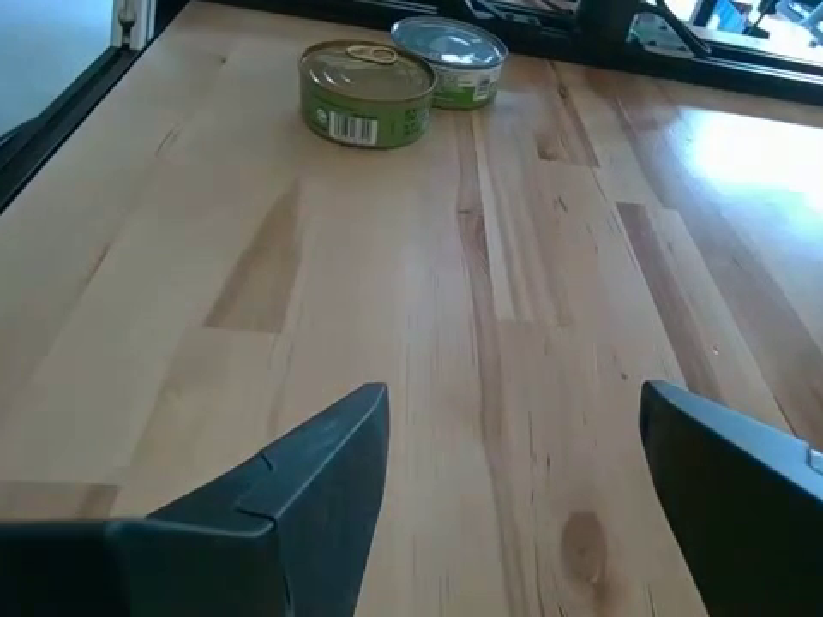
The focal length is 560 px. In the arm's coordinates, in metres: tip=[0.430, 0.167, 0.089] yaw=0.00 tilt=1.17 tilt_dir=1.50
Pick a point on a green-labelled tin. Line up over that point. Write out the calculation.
Green-labelled tin: at (366, 79)
Going straight down, the gripper lands at: (455, 587)
Error right in the picture ≈ -0.068 m
Error up in the picture ≈ 0.278 m
Picture right, in the arm's axes = (cos(yaw), sin(yaw)) = (cos(0.00), sin(0.00)) = (1.000, 0.000)
Picture up, in the arm's axes = (-sin(yaw), cos(yaw)) = (0.000, 1.000)
Move = error right × picture right + error up × picture up = -0.068 × (1.000, 0.000) + 0.278 × (0.000, 1.000) = (-0.068, 0.278) m
Target = tip + move = (0.430, 0.167) + (-0.068, 0.278) = (0.362, 0.445) m
Length of the move = √((-0.068)² + 0.278²) = 0.286 m
Lined up before moving (within 0.02 m)? 0.286 ≥ 0.02, so no
